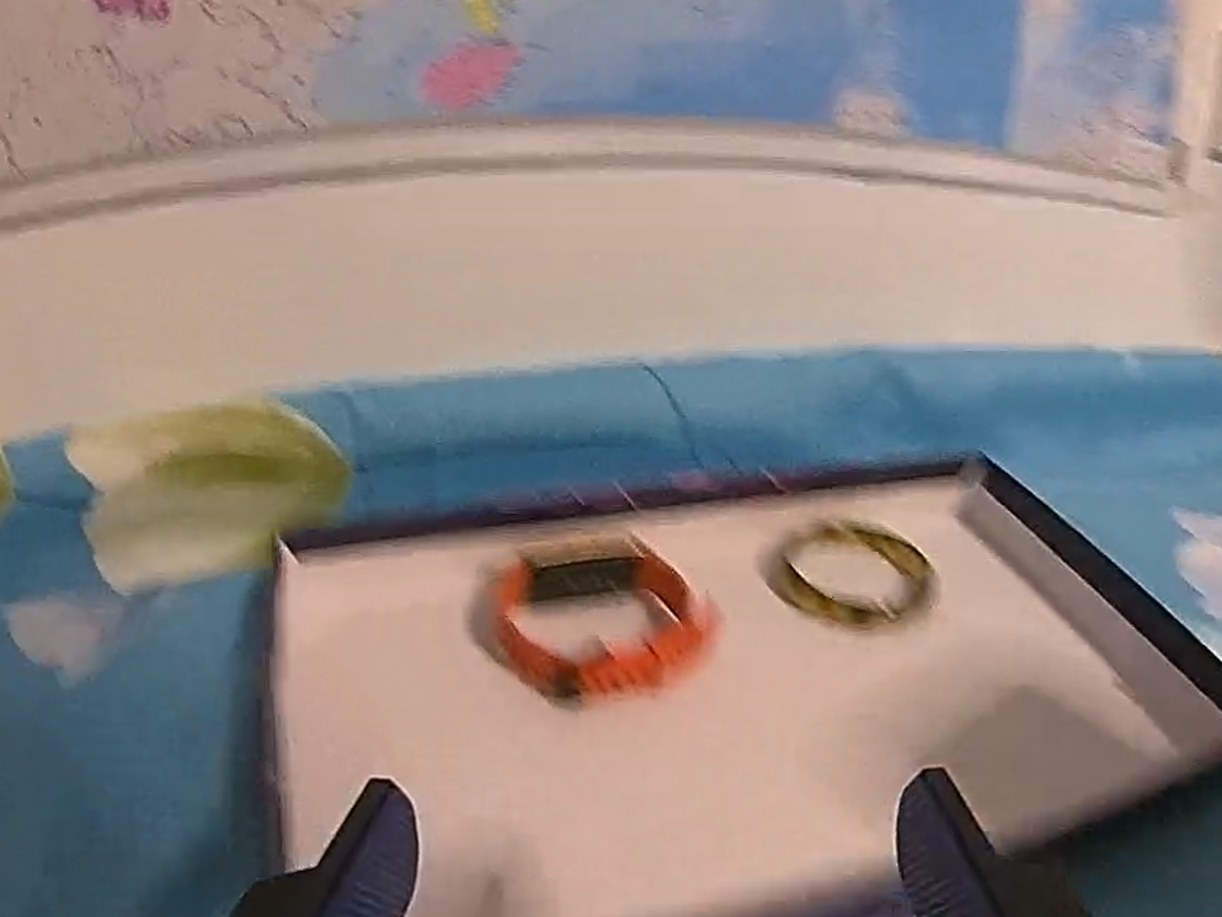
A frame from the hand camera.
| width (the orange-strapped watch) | 7 cm |
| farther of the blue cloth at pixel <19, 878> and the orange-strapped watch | The orange-strapped watch |
